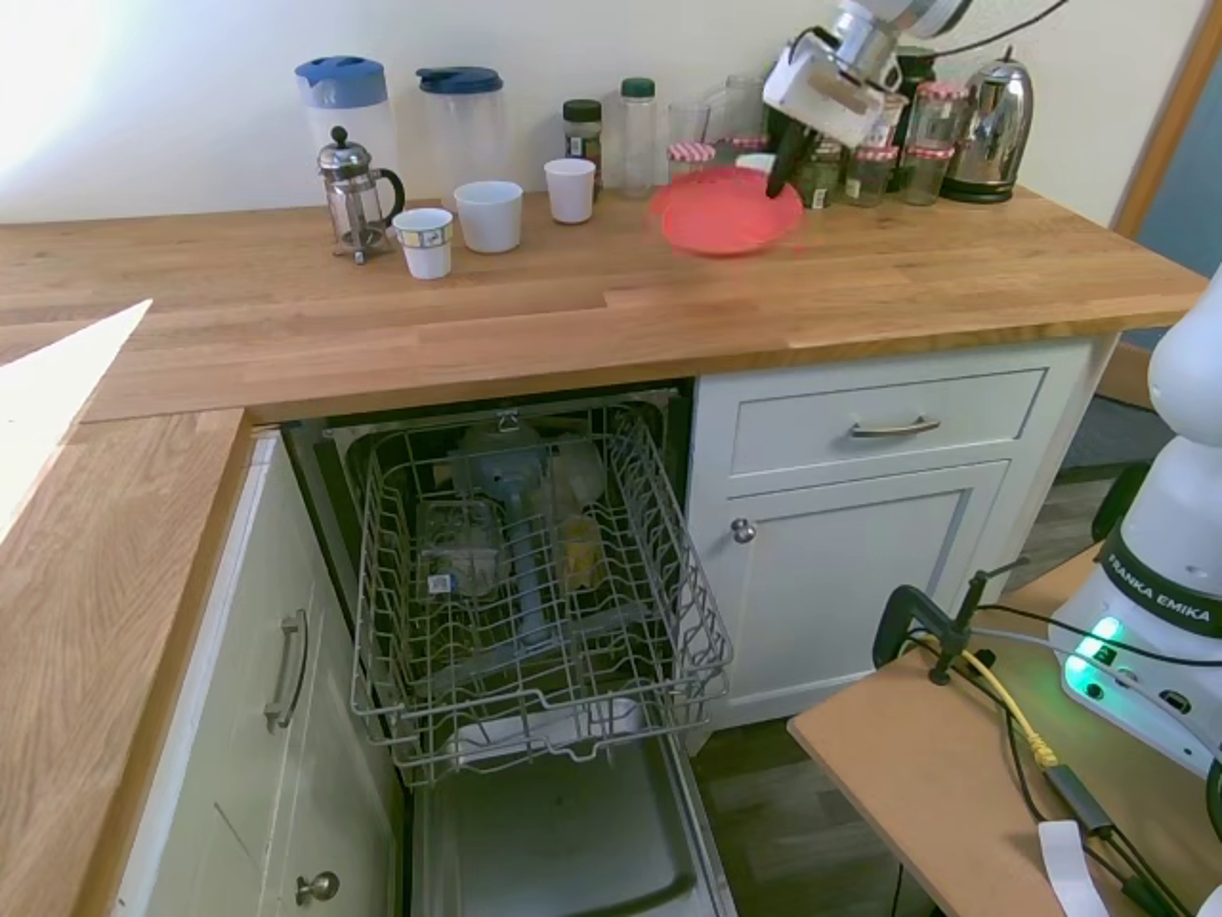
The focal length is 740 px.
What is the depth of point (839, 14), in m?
0.866
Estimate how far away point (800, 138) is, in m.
0.939
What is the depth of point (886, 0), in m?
0.769
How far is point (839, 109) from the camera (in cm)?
93.3
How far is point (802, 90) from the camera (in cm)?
87.7
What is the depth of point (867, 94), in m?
0.939
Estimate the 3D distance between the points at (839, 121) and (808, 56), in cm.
12.2
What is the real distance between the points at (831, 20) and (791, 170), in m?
0.173
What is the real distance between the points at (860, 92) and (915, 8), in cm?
16.2
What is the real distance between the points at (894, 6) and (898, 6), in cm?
0.4
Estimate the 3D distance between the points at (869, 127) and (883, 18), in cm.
19.7
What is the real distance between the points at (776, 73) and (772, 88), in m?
0.017
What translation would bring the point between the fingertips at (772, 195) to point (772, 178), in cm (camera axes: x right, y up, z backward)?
-0.3, 1.8, 1.4
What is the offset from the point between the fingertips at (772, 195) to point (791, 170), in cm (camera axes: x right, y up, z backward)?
1.9, 2.3, 2.8
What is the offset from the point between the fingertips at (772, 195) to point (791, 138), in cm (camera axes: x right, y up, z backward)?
1.4, 5.6, 5.0
